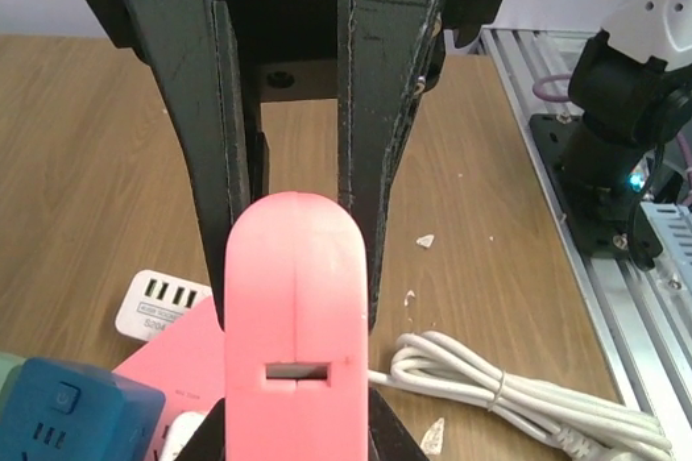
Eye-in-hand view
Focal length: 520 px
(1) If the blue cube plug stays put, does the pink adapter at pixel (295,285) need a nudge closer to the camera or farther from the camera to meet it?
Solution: farther
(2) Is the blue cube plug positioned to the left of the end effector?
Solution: yes
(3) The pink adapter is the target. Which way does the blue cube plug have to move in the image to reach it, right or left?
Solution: right
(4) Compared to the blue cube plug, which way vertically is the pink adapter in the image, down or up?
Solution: up
